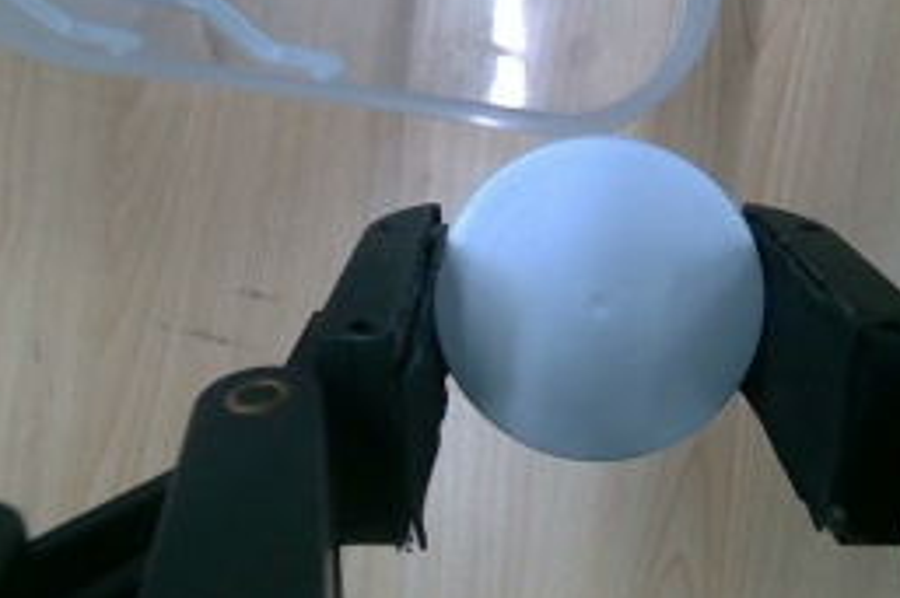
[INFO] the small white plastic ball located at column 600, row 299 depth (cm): 9.0
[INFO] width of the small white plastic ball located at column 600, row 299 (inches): 1.6
